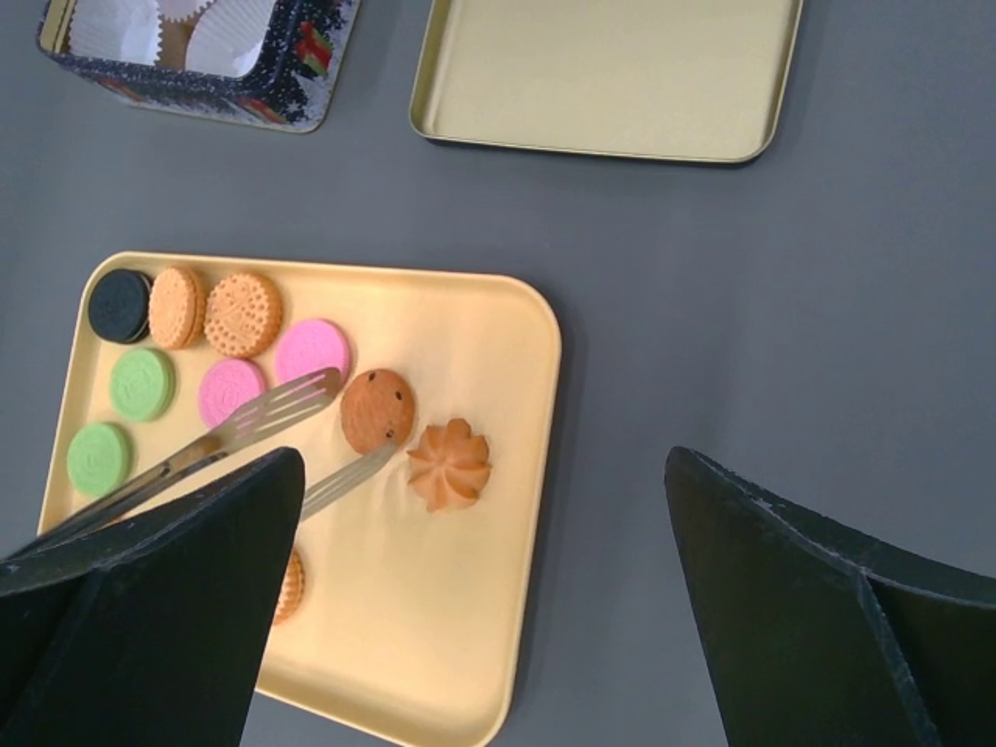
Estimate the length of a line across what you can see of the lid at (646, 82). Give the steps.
True size ≈ 18.1 cm
Opposite edges: (414, 82), (786, 82)
Apparent size = 786 - 414 = 372 px
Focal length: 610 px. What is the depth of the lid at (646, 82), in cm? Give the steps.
Depth = focal length · true size / apparent size = 610 · 18.1 / 372 = 29.7 cm
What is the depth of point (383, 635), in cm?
29.9
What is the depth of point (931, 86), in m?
0.25
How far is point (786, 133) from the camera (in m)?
0.26
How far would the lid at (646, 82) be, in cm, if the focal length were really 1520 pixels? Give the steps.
Depth = focal length · true size / apparent size = 1520 · 18.1 / 372 = 74.0 cm
